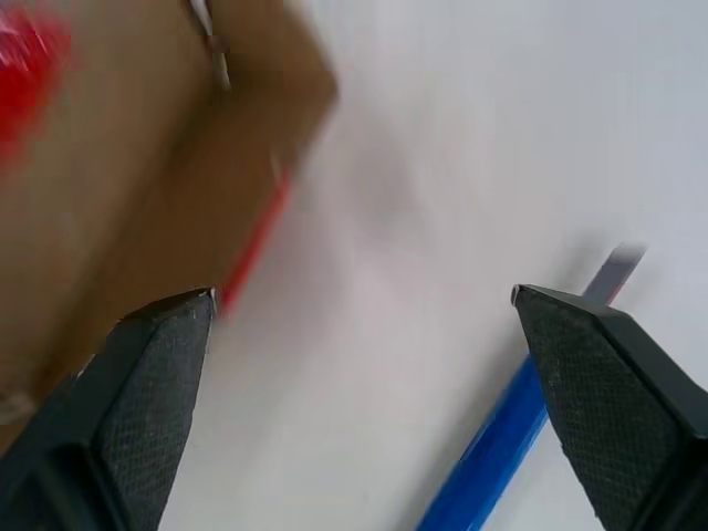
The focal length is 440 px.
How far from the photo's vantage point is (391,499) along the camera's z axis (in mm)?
149

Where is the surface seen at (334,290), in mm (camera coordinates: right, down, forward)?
(-5, 9, 166)

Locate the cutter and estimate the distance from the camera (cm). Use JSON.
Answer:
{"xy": [498, 453], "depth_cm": 15.0}

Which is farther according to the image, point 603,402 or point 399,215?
point 399,215

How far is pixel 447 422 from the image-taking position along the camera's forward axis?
155 millimetres

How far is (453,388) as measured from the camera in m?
0.158

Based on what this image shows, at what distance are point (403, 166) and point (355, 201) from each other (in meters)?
0.025

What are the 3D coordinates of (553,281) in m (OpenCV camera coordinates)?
(0.077, 0.006, 0.163)

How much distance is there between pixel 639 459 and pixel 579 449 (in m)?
0.014

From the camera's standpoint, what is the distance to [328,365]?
0.525ft

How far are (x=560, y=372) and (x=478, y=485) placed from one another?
0.085 meters

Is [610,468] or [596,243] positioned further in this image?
[596,243]

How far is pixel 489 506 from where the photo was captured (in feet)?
0.478

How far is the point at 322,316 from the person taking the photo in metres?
0.164

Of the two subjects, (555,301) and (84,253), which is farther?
(84,253)

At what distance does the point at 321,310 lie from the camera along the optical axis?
0.539ft

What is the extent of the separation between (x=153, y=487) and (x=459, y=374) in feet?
0.378

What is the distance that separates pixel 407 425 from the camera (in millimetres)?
156
